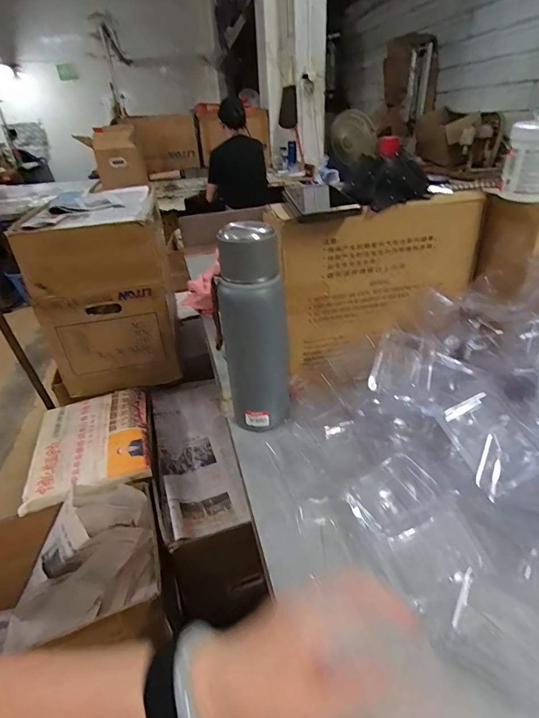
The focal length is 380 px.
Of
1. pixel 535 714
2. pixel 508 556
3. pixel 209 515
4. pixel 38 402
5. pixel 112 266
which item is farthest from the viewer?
pixel 38 402

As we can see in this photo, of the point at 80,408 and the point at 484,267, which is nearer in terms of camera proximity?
the point at 484,267

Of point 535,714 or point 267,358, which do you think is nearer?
point 535,714

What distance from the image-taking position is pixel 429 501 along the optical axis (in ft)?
1.343

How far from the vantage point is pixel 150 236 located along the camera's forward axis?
0.924 meters

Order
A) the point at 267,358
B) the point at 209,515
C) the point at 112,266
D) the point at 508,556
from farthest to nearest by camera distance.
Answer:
the point at 112,266
the point at 209,515
the point at 267,358
the point at 508,556

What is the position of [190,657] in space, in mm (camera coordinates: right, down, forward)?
(-53, 201, 256)

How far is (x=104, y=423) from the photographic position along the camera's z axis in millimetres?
1012

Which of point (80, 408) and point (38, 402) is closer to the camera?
point (80, 408)

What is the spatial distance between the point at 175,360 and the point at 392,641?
3.190ft

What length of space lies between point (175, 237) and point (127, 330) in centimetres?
182.6

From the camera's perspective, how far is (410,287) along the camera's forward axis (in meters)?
0.555

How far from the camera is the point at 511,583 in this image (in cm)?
34.4

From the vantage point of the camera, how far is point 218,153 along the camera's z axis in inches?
99.76

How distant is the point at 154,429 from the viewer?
108.1 cm

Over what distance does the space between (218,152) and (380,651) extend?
277.7 cm

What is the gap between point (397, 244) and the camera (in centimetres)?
51.8

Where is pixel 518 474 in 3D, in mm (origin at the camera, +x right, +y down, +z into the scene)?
(261, 122, 399)

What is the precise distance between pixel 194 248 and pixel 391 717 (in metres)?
1.419

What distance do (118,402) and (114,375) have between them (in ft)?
0.329

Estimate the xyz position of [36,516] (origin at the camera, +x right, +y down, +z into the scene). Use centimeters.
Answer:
(-57.1, 38.5, 93.0)

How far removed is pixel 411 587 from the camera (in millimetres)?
350

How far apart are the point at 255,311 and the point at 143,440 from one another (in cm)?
63.3
